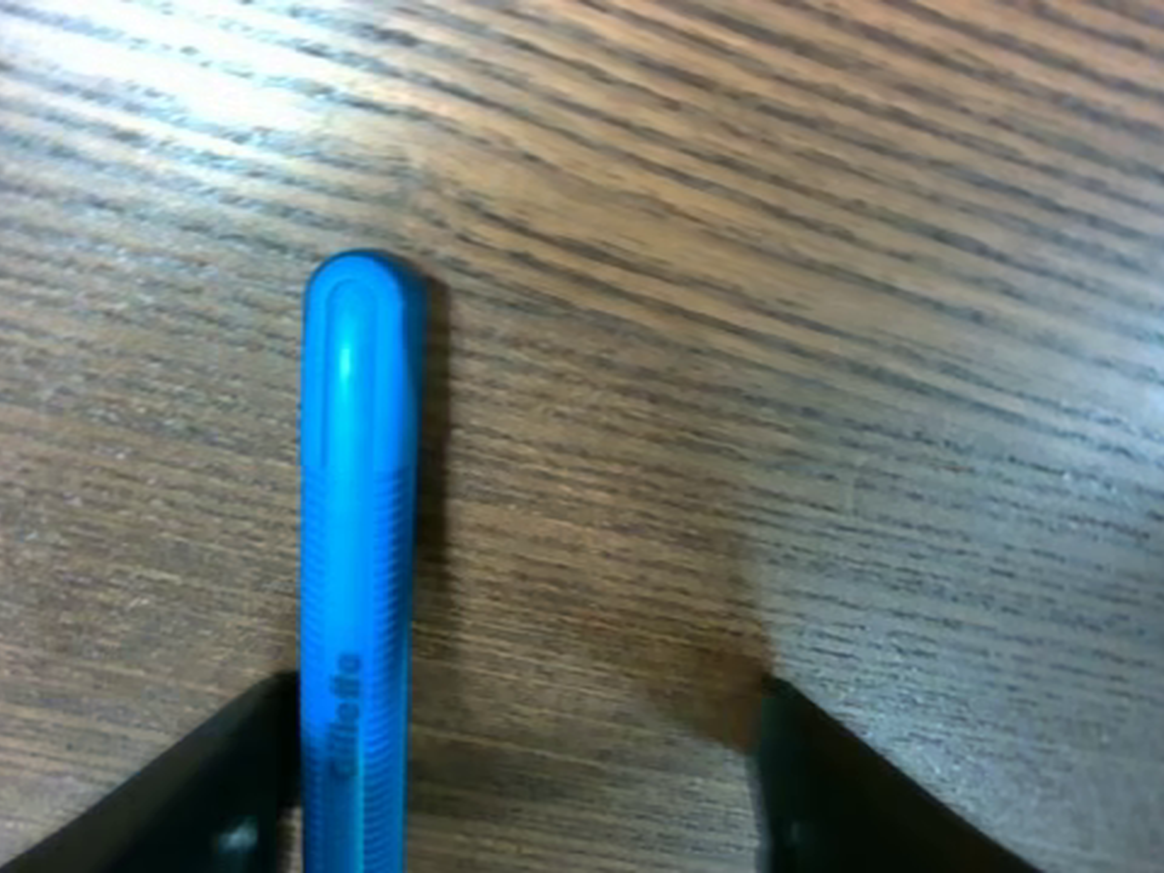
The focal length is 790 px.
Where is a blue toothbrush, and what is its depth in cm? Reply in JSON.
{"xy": [364, 306], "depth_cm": 7.2}
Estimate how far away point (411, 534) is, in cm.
8.0
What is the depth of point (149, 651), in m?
0.094
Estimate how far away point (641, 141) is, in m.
0.075
